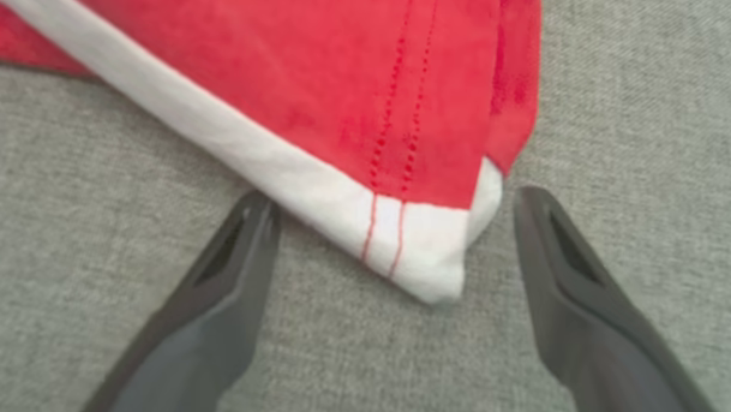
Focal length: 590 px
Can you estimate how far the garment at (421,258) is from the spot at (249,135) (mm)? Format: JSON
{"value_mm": 35}
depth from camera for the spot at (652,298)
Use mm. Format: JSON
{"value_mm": 112}
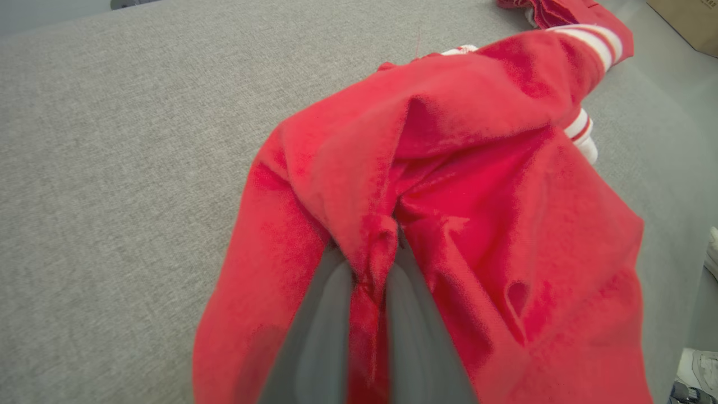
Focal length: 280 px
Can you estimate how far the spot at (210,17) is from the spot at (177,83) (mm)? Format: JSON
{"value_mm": 70}
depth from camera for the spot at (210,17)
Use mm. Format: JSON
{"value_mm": 189}
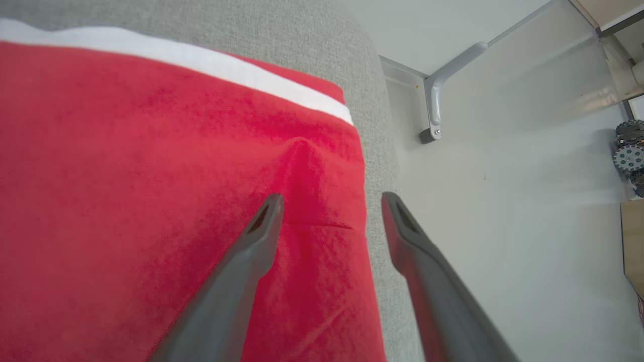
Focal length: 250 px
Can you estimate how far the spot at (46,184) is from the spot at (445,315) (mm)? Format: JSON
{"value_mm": 140}
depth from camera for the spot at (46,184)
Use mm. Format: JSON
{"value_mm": 87}
